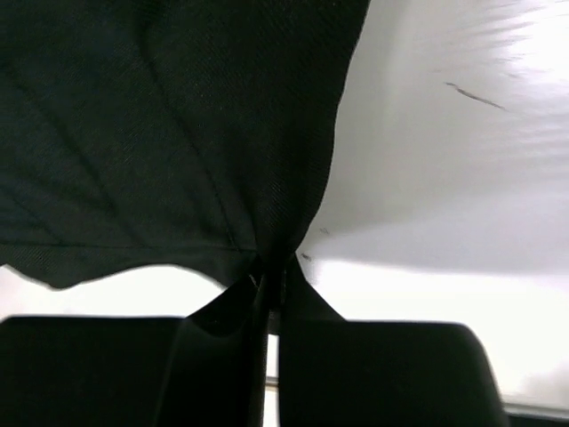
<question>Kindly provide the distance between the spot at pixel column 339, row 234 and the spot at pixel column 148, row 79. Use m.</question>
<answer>0.087 m</answer>
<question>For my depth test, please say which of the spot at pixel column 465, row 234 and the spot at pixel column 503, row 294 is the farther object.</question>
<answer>the spot at pixel column 503, row 294</answer>
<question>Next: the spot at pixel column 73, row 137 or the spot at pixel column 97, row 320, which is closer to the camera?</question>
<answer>the spot at pixel column 97, row 320</answer>
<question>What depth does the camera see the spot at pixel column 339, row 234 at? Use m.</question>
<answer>0.140 m</answer>
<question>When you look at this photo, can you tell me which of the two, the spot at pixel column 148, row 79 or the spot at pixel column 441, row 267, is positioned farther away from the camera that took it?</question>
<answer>the spot at pixel column 441, row 267</answer>
